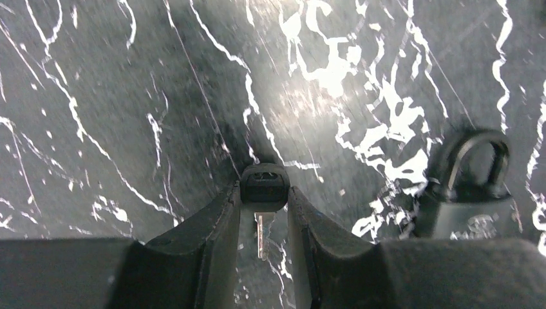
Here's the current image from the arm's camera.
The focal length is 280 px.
Estimate the real-world distance between the spot at x=53, y=166 and the spot at x=447, y=49. I need it in centimetres.
Straight line: 21 centimetres.
For the log: distance between the spot at x=259, y=66 and the spot at x=361, y=153, in centimetres?
Looks like 8 centimetres.
Please report the distance between the lens and the spot at x=101, y=236. I need it in centimetres.
Estimated at 15 centimetres.
